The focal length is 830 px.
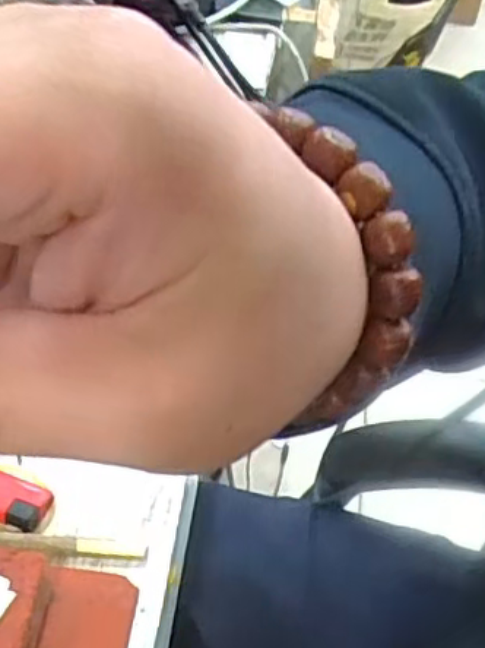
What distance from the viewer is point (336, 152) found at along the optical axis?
181mm

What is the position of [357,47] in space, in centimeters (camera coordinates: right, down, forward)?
(23.8, -56.2, 178.7)

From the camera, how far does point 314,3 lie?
675 mm

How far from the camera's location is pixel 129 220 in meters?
0.124

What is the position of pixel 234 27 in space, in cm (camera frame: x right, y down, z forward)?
(-0.5, -20.2, 60.1)

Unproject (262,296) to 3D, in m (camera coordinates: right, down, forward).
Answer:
(0.003, -0.004, 0.139)

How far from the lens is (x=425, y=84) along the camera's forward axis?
243mm

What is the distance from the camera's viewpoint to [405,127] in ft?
0.754

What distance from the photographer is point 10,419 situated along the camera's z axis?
13.6 centimetres

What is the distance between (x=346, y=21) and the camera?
1703 mm

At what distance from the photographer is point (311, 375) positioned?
166 millimetres

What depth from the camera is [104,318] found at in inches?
5.41

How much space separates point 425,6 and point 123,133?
5.861ft

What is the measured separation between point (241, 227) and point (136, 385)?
0.102ft

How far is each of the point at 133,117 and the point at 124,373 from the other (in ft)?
0.136

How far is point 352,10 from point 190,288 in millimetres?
1677
